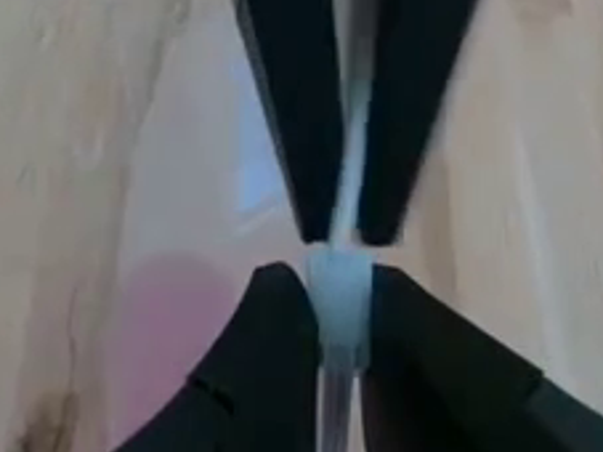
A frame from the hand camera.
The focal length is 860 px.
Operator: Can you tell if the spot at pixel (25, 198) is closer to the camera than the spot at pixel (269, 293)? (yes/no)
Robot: No.
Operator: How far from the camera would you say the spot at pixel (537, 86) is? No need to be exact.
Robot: 378 millimetres.
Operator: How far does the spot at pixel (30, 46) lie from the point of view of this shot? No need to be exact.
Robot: 303 millimetres.
